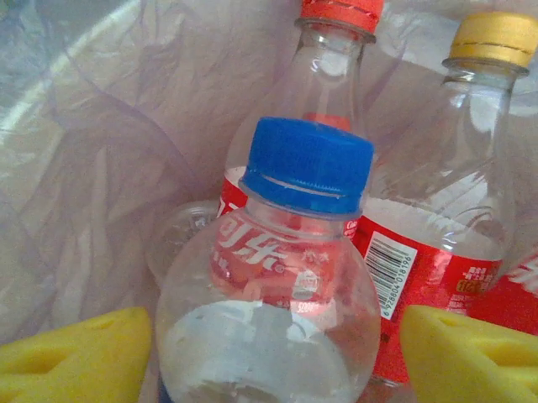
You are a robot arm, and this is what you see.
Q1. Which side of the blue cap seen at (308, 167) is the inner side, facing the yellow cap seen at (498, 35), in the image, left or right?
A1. right

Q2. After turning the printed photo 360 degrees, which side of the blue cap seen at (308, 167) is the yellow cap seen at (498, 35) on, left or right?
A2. right

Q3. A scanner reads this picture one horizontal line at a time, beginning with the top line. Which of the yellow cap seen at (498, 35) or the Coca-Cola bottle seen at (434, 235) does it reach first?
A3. the yellow cap

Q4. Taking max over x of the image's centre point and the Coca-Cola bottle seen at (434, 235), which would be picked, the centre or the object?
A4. the object

